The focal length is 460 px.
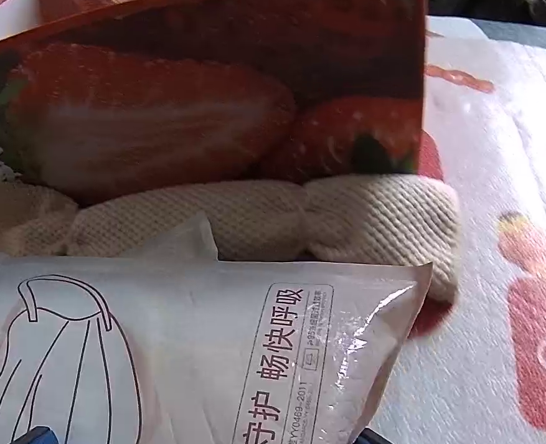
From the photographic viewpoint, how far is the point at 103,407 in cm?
13.4

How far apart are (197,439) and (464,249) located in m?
0.167

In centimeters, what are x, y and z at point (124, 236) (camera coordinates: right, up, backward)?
(-7.5, -0.6, -23.0)

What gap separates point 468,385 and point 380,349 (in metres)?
0.071

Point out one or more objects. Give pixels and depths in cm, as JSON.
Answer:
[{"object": "red strawberry-print box", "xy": [199, 94], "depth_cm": 21.1}, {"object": "rolled beige knit cloth", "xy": [286, 212], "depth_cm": 22.1}]

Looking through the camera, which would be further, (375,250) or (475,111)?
(475,111)

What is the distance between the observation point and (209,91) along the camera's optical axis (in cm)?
21.0

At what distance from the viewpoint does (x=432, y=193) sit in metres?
0.214

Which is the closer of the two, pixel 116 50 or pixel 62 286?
pixel 62 286

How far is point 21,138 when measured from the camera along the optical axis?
9.30 inches

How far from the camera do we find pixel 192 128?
22.6 cm

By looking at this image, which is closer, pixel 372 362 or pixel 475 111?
pixel 372 362

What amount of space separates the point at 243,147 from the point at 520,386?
0.560ft

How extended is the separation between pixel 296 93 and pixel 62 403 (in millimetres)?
161

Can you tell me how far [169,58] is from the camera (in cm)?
19.8

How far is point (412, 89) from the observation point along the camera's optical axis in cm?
19.8

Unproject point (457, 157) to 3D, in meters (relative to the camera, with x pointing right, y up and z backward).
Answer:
(0.116, 0.045, -0.277)

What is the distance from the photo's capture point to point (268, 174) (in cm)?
24.3
